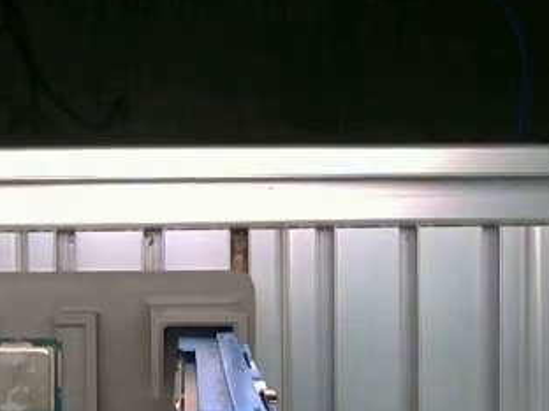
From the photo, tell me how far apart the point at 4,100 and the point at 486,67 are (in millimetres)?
803

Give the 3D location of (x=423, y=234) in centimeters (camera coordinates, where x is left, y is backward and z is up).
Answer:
(-6.9, -33.6, -1.4)

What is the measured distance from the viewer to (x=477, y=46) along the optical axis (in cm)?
121.8

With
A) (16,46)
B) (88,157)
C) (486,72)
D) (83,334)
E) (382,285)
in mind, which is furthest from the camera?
(486,72)

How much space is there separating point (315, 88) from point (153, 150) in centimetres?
88.2

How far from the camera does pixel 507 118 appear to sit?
1226 mm

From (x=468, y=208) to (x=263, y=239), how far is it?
0.099 metres

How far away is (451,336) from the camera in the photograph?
338mm

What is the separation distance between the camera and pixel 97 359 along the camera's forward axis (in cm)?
29.7

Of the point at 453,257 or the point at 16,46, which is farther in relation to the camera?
the point at 16,46

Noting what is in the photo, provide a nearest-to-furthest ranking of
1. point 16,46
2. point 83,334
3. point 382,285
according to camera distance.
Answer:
1. point 83,334
2. point 382,285
3. point 16,46

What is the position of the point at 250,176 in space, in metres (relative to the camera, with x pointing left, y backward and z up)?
(0.012, -0.323, 0.013)

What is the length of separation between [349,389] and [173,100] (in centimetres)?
87.0

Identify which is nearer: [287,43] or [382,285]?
[382,285]

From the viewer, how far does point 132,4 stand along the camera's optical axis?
3.700 feet

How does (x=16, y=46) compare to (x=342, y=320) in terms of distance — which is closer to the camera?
(x=342, y=320)

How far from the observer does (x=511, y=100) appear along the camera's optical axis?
122.7 cm

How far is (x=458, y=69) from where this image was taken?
3.978 ft

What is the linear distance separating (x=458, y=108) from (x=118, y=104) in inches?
22.31

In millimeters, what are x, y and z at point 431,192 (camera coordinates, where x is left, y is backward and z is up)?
(-73, -337, 6)

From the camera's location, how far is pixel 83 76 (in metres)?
1.114

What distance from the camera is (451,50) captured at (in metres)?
1.211
